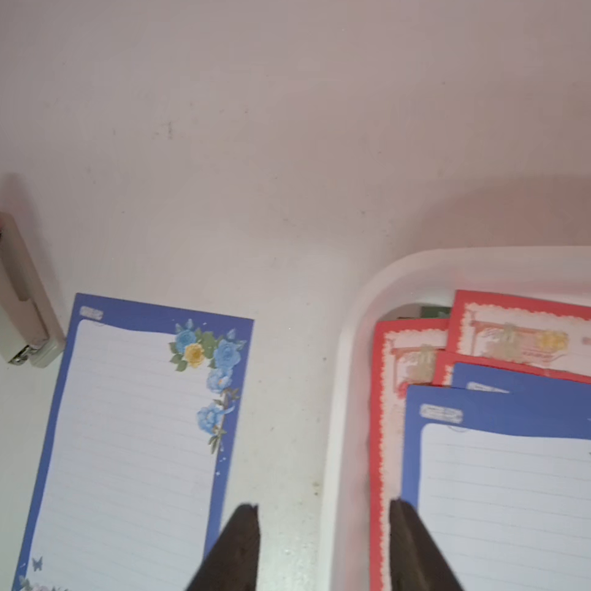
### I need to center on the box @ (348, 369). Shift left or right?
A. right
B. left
A

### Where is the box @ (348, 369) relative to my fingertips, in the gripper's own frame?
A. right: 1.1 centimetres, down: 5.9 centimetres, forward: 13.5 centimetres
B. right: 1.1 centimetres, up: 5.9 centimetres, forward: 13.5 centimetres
A

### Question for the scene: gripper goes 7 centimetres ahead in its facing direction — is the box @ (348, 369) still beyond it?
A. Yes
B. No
A

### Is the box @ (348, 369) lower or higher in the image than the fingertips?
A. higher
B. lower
A

